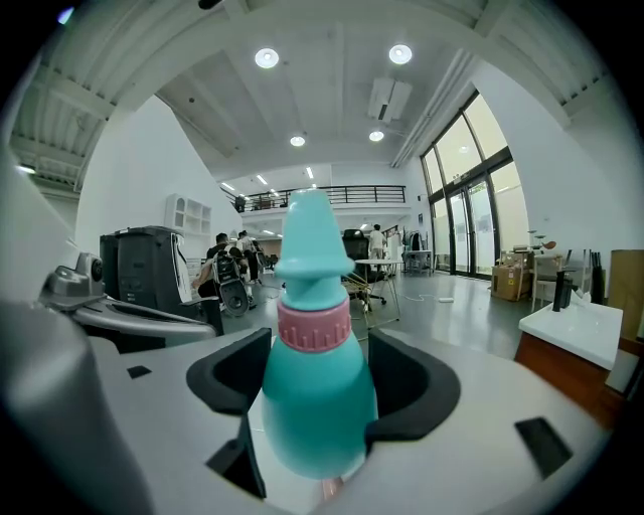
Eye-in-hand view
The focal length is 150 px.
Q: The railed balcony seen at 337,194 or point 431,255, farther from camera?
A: railed balcony seen at 337,194
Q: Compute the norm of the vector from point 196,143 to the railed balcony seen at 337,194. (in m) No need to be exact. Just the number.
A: 5.6
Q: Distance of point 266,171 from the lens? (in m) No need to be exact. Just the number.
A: 5.3
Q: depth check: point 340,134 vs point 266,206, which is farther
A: point 266,206
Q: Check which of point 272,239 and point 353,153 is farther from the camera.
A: point 272,239
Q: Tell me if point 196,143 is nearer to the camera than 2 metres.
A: no
